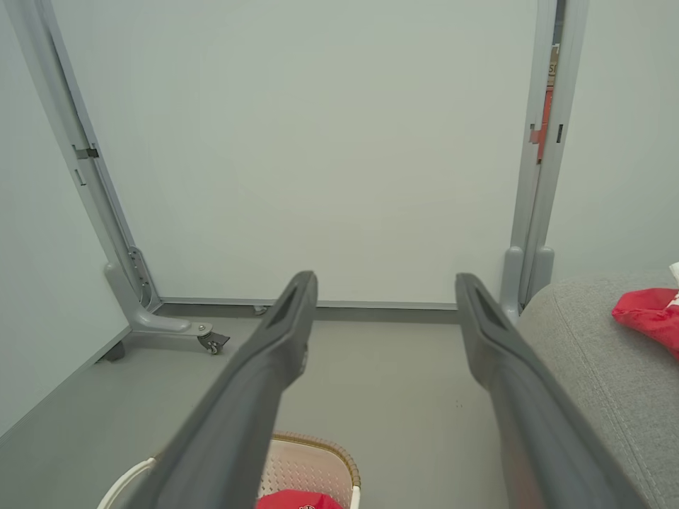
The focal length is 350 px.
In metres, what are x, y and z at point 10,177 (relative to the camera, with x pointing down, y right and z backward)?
(-0.138, -0.584, -0.648)

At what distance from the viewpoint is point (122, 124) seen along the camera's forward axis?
2.694 feet

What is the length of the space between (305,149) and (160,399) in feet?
2.077

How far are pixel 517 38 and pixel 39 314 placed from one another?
1031 mm

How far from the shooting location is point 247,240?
0.889 metres

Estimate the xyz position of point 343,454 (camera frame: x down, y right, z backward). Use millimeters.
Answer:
(260, 5, -450)

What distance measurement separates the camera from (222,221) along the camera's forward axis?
2.887 feet

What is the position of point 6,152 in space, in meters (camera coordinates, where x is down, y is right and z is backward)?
(-0.181, -0.586, -0.641)

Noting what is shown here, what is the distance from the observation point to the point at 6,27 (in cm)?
62.5

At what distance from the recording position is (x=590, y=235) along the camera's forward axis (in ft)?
2.290

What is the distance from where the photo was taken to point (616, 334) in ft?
1.058

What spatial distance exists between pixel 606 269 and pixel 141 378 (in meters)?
1.108

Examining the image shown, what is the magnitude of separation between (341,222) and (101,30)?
63.2 cm

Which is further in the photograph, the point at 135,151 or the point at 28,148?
the point at 135,151

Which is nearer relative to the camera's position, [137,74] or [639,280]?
[639,280]

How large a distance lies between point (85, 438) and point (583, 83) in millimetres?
1184

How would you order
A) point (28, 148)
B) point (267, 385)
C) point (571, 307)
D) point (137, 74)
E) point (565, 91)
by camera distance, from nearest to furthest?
1. point (267, 385)
2. point (571, 307)
3. point (565, 91)
4. point (28, 148)
5. point (137, 74)

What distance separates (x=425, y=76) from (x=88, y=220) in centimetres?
77.2

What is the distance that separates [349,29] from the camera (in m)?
0.637

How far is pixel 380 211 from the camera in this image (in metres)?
0.779

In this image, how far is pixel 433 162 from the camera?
709mm

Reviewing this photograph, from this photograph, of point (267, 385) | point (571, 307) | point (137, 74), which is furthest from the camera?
point (137, 74)
